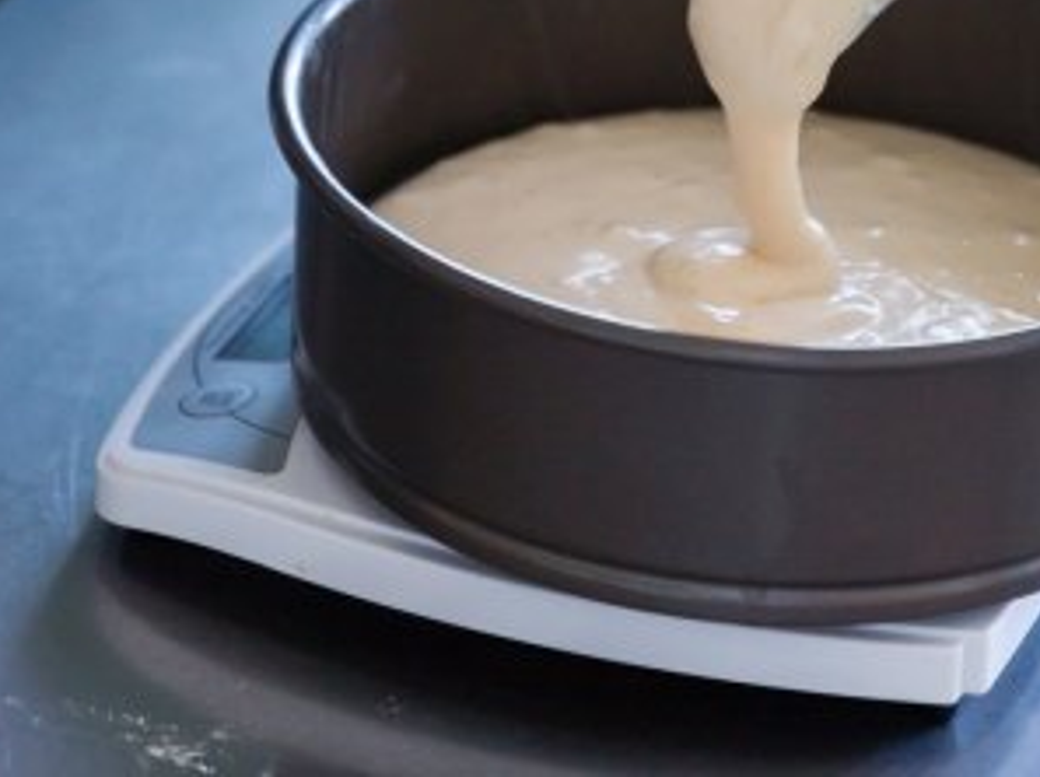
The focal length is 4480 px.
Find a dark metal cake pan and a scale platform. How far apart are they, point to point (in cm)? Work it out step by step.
Dark metal cake pan: at (758, 414), depth ≈ 87.4 cm
Scale platform: at (348, 544), depth ≈ 93.7 cm
Gap in the image plane ≈ 8.8 cm
Depth gap = 93.7 - 87.4 = 6.3 cm
Distance = sqrt(gap in the image plane^2 + depth gap^2) = sqrt(8.8^2 + 6.3^2) = 10.8 cm
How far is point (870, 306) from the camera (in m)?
0.978
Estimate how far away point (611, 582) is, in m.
0.902
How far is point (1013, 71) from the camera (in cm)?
105.6
